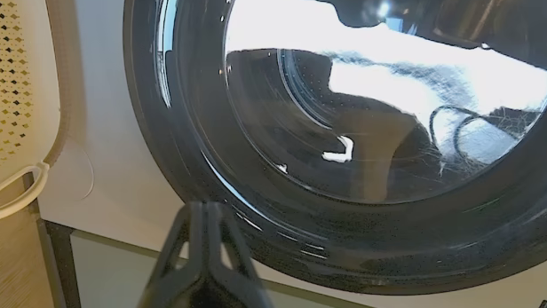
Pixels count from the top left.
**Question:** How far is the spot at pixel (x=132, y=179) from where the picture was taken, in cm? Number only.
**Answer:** 56.3

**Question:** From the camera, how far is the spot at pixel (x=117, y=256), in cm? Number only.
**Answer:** 63.4

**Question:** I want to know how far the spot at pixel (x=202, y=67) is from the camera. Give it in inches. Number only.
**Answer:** 17.8

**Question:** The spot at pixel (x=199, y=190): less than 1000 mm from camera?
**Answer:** Yes.

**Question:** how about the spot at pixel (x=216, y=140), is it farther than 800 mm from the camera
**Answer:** No.

